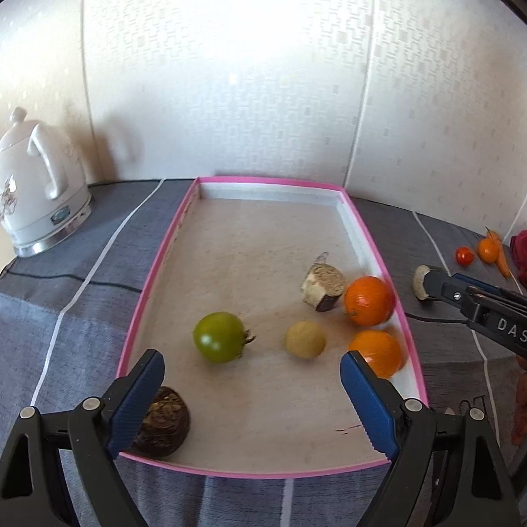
farther one between the dark brown wrinkled fruit located at (162, 435) and the small pale round fruit located at (304, 337): the small pale round fruit
estimated depth of the green tomato: 147 mm
width (the green tomato): 32 mm
